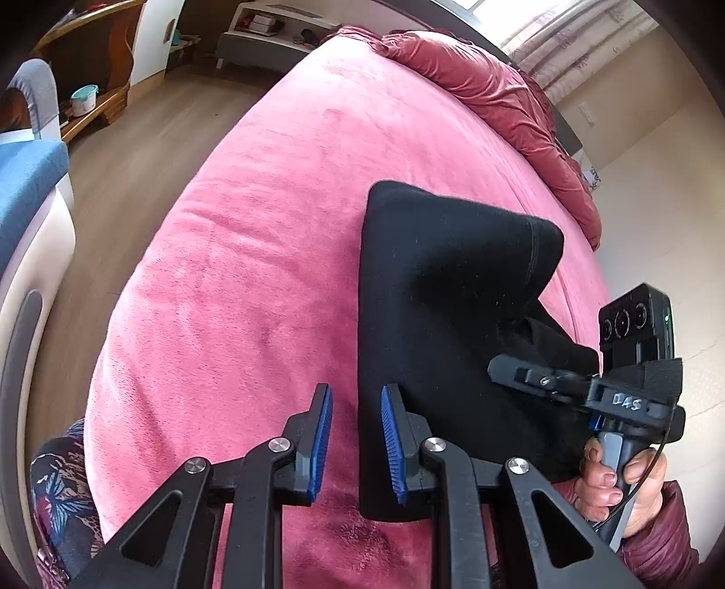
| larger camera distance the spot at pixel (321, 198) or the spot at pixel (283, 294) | spot at pixel (321, 198) |
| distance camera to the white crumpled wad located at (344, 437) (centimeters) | Can't see any white crumpled wad. |
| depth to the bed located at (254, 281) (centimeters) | 15.2 |
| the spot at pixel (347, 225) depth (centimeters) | 20.2 |
